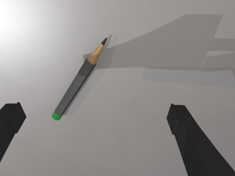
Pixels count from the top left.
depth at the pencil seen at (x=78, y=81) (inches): 5.8
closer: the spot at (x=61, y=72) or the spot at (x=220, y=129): spot at (x=61, y=72)
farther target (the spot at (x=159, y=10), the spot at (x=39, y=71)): spot at (x=39, y=71)
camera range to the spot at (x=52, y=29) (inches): 5.1
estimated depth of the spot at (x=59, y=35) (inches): 5.2
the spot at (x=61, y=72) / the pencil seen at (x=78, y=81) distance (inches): 0.8
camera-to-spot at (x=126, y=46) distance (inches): 5.5
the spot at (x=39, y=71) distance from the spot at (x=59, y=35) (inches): 1.7
